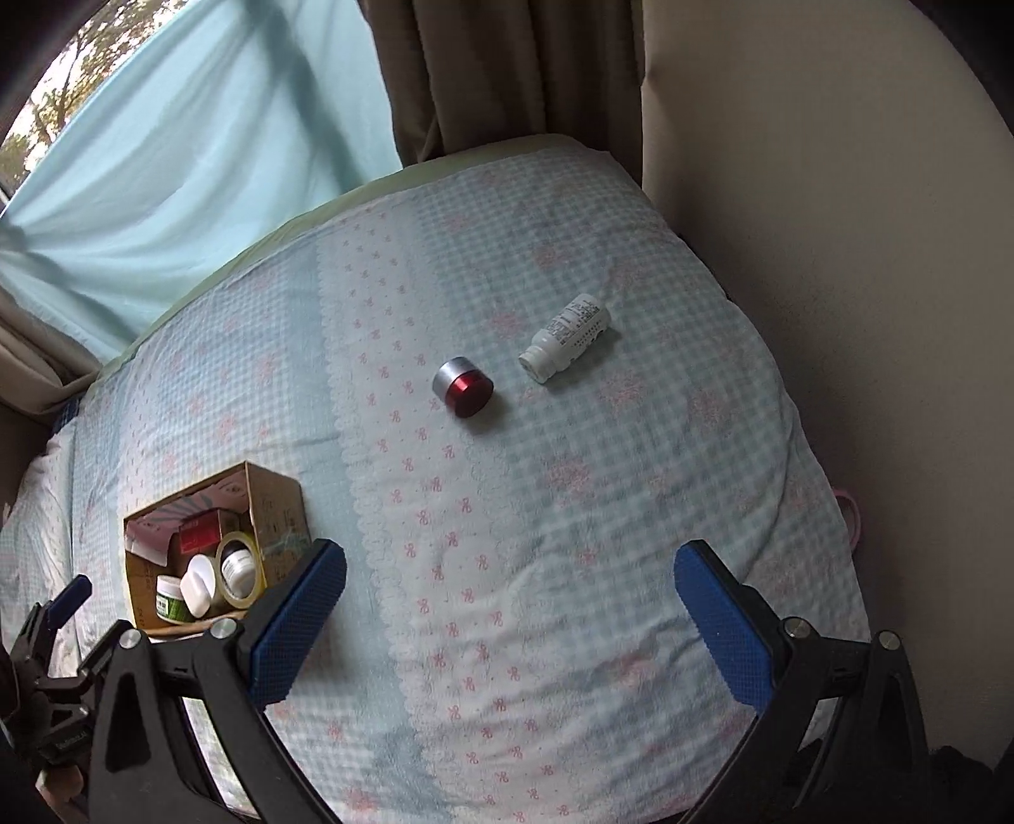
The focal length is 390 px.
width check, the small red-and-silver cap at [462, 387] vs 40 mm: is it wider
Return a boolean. true
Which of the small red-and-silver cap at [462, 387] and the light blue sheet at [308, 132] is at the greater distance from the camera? the light blue sheet
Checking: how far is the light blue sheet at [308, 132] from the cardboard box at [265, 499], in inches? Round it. approximately 32 in
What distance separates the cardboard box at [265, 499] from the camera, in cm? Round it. approximately 35 cm
